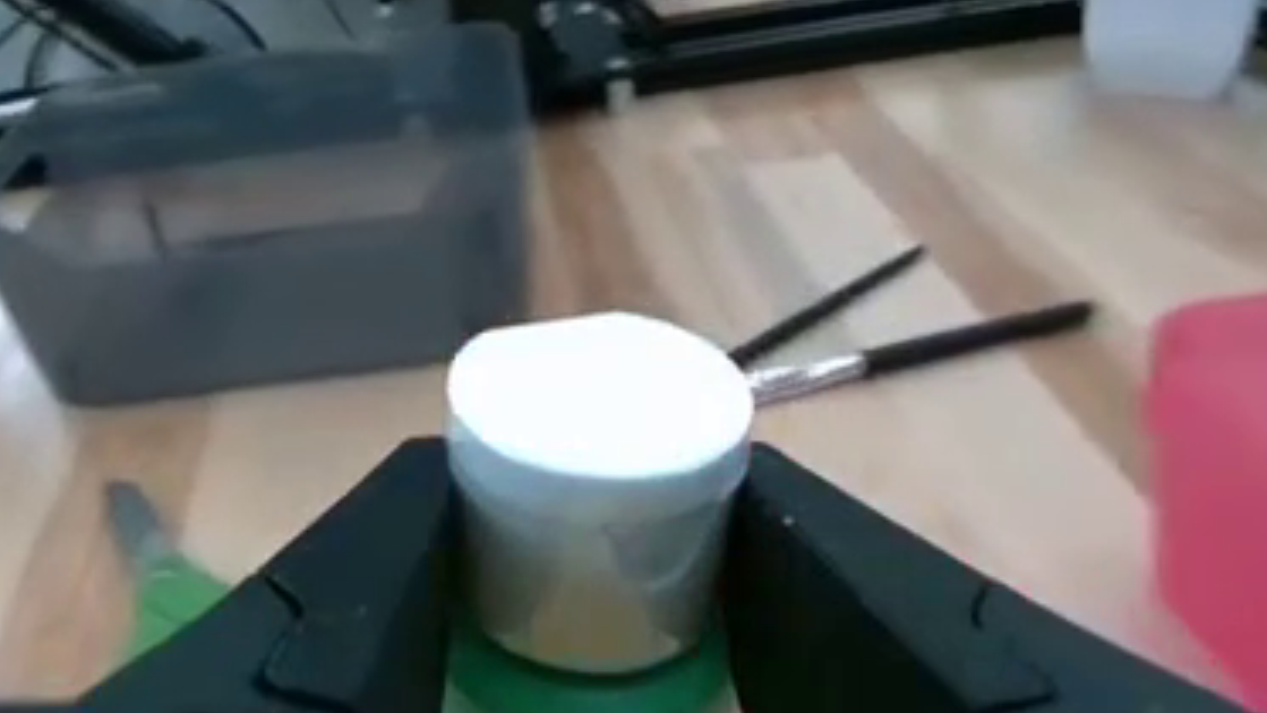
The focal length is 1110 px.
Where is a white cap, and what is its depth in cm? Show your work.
Location: (599, 398)
Edge pixels: (601, 317), (601, 670)
Size in the image = 670 - 317 = 353 px
Actual size ≈ 3.2 cm
Distance = focal length * actual size / size in the image = 1110 * 3.2 / 353 = 10.1 cm
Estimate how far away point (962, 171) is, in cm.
46.6
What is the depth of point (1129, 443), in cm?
30.6
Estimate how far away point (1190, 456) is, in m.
0.232
